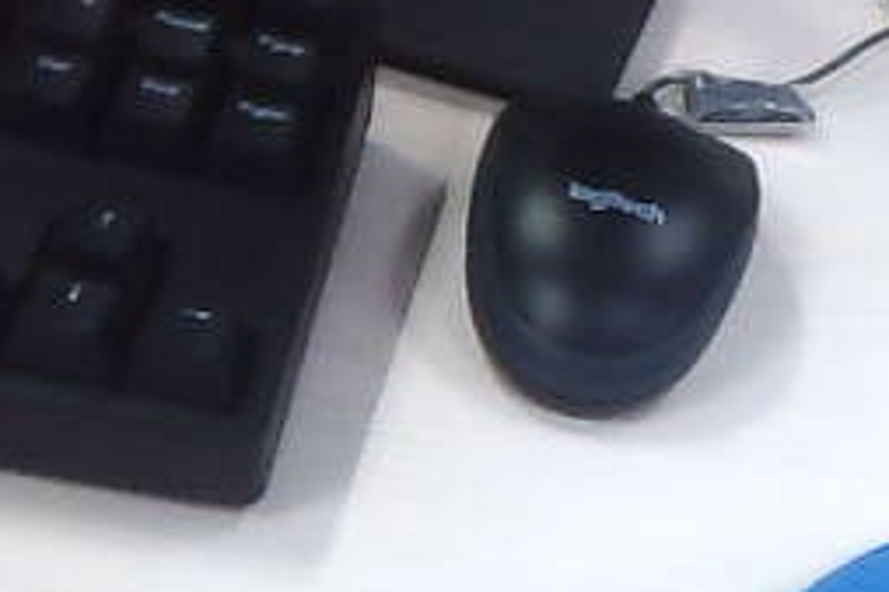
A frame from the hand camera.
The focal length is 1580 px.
Hey, can you tell me if the mouse at (614,215) is wider than 27 mm? Return a boolean.
True
For horizontal centring in the photo, must the mouse at (614,215) travel left or right?
Left.
